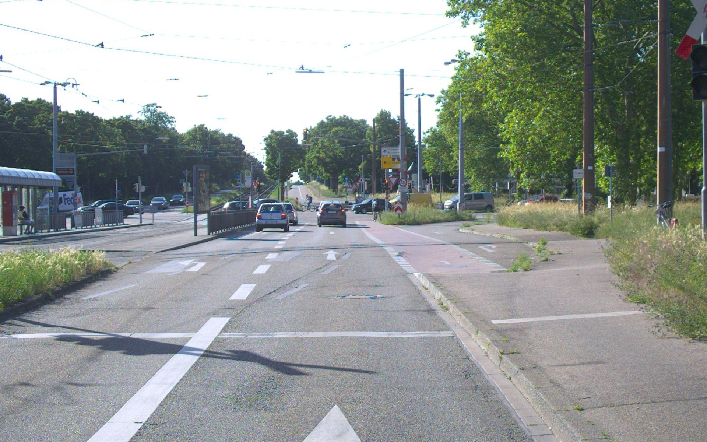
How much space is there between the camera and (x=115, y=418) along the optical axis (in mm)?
8589

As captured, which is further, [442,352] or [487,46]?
[487,46]

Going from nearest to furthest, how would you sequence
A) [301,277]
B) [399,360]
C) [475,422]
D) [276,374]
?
[475,422]
[276,374]
[399,360]
[301,277]

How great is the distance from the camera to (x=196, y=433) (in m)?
8.12

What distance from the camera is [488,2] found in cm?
5655

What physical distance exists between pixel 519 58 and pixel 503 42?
1.10 meters

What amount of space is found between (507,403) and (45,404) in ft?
11.2

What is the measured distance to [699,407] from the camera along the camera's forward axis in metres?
8.03

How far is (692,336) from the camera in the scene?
1135 centimetres

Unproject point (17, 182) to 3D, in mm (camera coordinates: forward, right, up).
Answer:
(56675, -14978, 1509)

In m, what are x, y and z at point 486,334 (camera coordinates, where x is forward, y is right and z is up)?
(13.32, 1.43, -1.24)

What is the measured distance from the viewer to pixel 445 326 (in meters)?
14.7

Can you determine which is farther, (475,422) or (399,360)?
(399,360)

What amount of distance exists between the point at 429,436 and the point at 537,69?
154 ft

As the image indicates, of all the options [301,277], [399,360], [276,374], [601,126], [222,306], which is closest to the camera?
[276,374]

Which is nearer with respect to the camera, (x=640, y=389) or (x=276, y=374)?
(x=640, y=389)

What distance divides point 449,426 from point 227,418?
151 cm

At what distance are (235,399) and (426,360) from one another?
2.72 meters

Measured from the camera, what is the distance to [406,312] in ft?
54.2

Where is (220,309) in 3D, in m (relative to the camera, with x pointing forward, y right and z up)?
(16.86, -1.75, -1.24)

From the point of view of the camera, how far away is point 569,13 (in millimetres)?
59945

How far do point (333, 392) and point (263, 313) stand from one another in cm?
668

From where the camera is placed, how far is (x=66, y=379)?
1054cm
